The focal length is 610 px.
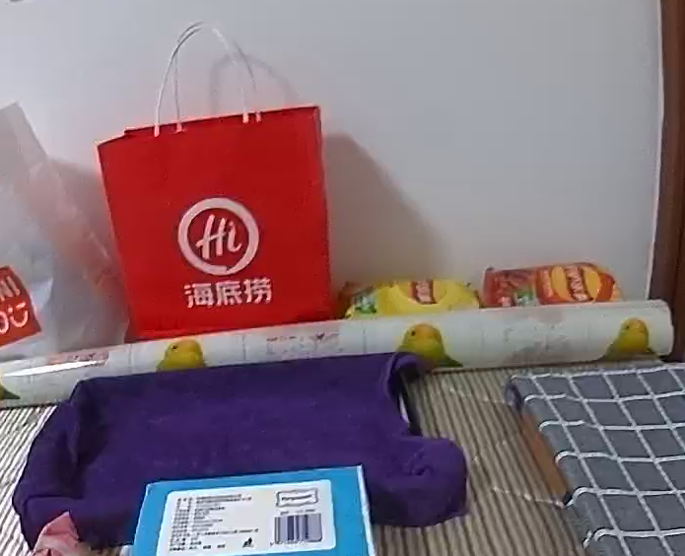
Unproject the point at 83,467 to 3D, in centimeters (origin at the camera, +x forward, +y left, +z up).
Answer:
(50.5, 24.1, -16.7)

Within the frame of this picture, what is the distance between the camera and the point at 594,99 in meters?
0.726

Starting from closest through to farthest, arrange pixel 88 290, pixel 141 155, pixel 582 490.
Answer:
pixel 582 490, pixel 141 155, pixel 88 290

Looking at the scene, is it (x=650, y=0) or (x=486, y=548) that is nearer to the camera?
(x=486, y=548)

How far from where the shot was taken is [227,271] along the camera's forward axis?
64.3 cm

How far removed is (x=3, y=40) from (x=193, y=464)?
0.586m

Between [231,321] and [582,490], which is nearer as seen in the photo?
[582,490]

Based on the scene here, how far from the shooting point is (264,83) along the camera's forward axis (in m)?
0.703

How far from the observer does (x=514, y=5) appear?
683mm

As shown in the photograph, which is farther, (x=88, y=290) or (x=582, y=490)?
(x=88, y=290)

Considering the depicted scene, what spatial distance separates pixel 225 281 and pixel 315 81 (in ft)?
0.873

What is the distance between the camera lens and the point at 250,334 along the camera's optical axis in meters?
0.618

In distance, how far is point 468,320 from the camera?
629mm

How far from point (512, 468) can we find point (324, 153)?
43.4 centimetres

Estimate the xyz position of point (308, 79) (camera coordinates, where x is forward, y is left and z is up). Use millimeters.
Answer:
(706, 39, 241)

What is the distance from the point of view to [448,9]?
0.684 meters

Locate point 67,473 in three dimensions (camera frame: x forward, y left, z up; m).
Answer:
(0.479, 0.245, -0.165)

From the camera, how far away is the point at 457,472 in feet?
1.431

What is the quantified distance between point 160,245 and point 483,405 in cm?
37.4

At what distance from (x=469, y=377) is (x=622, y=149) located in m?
0.391

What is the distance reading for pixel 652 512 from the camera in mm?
383

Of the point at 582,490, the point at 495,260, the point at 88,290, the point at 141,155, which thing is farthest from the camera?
the point at 495,260

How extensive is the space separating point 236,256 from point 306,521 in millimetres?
340
